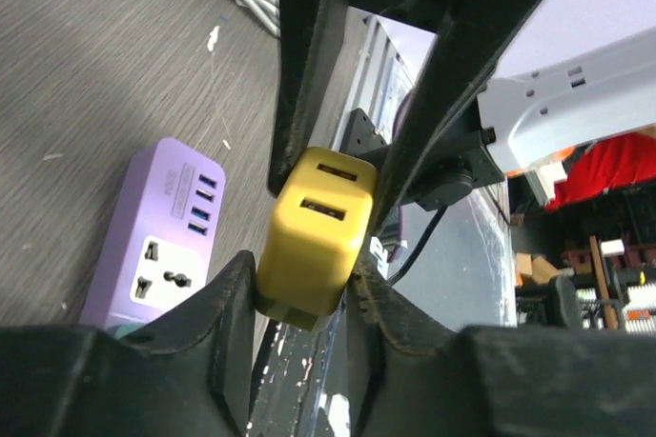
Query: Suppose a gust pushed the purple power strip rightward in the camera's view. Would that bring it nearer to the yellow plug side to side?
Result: yes
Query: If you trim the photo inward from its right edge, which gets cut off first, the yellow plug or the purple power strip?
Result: the yellow plug
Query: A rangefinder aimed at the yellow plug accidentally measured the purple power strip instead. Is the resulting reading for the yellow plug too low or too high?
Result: too high
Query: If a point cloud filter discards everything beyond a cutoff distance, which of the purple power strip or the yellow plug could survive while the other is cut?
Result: the yellow plug
